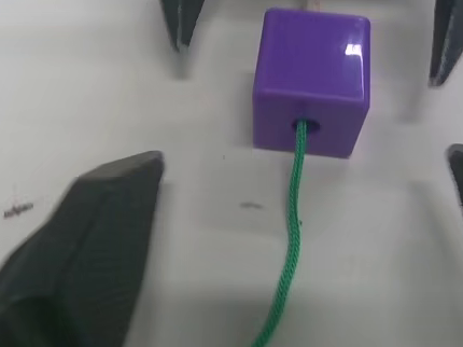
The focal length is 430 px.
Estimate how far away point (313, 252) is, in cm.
10.5
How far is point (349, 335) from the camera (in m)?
0.094
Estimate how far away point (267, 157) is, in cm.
12.0
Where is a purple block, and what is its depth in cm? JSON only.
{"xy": [314, 54], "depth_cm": 10.6}
